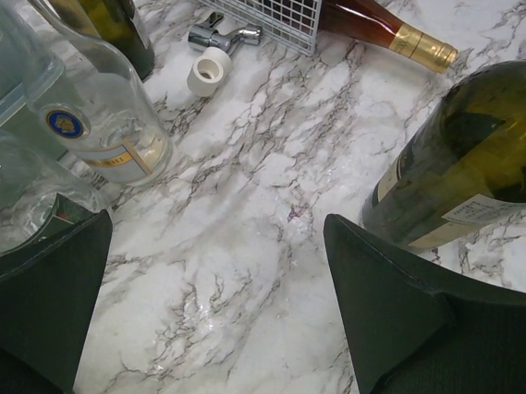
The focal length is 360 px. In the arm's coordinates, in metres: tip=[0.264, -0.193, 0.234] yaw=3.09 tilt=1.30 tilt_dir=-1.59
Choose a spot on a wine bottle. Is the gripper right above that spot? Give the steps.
Wine bottle: pixel (457, 179)
Where the gripper would land: (251, 288)
Gap right in the picture: about 0.121 m
Gap up in the picture: about 0.034 m
Picture right, in the arm's axes = (cos(yaw), sin(yaw)) = (cos(3.09), sin(3.09)) = (-0.999, 0.052)
Picture up, in the arm's axes = (-sin(yaw), cos(yaw)) = (-0.052, -0.999)
Move = gap right * picture right + gap up * picture up = 0.121 * (-0.999, 0.052) + 0.034 * (-0.052, -0.999) = (-0.123, -0.028) m
Goal = tip + move = (0.264, -0.193) + (-0.123, -0.028) = (0.141, -0.221) m
Length of the move = sqrt((-0.123)^2 + (-0.028)^2) = 0.126 m
Lined up (within 0.02 m)? 0.126 >= 0.02, so no
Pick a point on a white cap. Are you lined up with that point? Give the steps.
White cap: pixel (210, 68)
Where the gripper would land: (251, 288)
Gap right in the picture: about -0.038 m
Gap up in the picture: about 0.228 m
Picture right, in the arm's axes = (cos(yaw), sin(yaw)) = (cos(3.09), sin(3.09)) = (-0.999, 0.052)
Picture up, in the arm's axes = (-sin(yaw), cos(yaw)) = (-0.052, -0.999)
Move = gap right * picture right + gap up * picture up = -0.038 * (-0.999, 0.052) + 0.228 * (-0.052, -0.999) = (0.026, -0.230) m
Goal = tip + move = (0.264, -0.193) + (0.026, -0.230) = (0.290, -0.423) m
Length of the move = sqrt(0.026^2 + (-0.230)^2) = 0.231 m
Lined up (within 0.02 m)? 0.231 >= 0.02, so no
